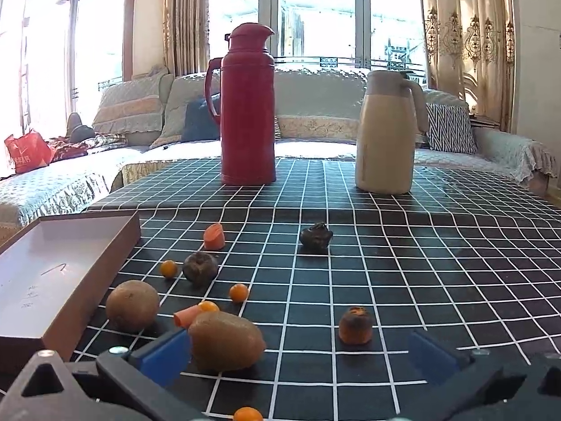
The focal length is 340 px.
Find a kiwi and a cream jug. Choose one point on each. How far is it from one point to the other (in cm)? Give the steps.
Kiwi: at (224, 340), depth ~ 23.3 cm
Cream jug: at (385, 132), depth ~ 60.9 cm
Difference across the image ~ 36.9 cm
Depth difference = 60.9 - 23.3 = 37.6 cm
Straight-line distance = sqrt(difference across the image**2 + depth difference**2) = sqrt(36.9**2 + 37.6**2) = 52.7 cm
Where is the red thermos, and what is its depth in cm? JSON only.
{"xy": [247, 103], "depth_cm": 64.7}
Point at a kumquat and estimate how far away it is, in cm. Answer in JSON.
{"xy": [247, 414], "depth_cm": 19.2}
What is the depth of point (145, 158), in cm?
154.6
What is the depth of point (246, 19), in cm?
207.1
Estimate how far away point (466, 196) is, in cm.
66.7
